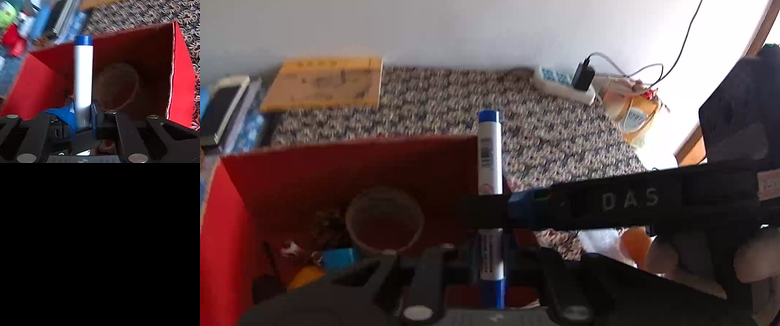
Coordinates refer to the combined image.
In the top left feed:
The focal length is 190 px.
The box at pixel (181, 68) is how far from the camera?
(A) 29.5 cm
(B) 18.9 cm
B
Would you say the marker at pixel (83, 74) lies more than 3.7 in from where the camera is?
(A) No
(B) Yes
B
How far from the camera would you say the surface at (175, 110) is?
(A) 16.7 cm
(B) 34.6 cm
A
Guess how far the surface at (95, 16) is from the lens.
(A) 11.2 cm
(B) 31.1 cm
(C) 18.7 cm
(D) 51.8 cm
D
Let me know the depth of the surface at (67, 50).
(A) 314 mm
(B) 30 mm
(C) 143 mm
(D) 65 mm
A
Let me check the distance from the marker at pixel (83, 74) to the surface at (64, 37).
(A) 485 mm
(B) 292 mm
A
